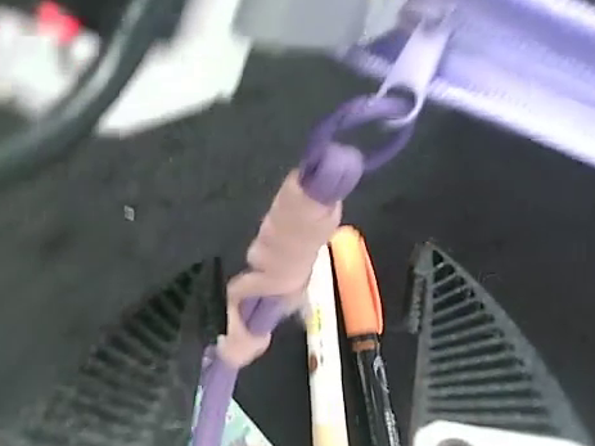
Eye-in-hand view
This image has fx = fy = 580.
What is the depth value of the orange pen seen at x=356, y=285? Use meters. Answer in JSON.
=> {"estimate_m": 0.229}
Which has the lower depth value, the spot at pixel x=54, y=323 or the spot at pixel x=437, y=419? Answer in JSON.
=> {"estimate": "spot at pixel x=437, y=419"}
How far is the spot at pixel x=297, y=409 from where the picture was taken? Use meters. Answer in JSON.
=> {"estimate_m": 0.209}
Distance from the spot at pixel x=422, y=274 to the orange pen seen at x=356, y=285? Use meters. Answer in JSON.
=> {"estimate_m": 0.113}
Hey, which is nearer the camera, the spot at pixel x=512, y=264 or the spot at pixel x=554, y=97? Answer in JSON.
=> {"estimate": "spot at pixel x=554, y=97"}
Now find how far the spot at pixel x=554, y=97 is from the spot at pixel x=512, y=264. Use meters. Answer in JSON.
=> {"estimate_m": 0.149}
